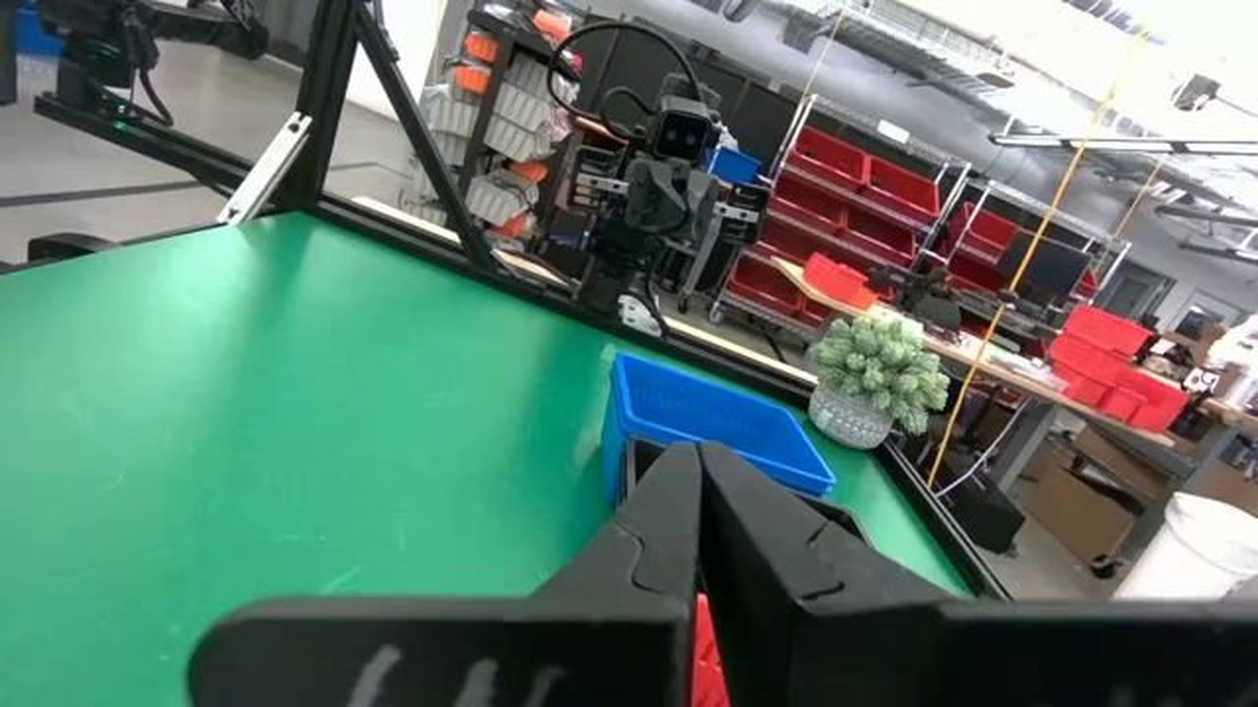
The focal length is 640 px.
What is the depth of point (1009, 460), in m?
3.052
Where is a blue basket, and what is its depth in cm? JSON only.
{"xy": [671, 405], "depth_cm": 49.2}
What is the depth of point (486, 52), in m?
2.560
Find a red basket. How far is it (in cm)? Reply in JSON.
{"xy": [901, 189], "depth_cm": 424.0}
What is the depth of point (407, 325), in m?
0.549
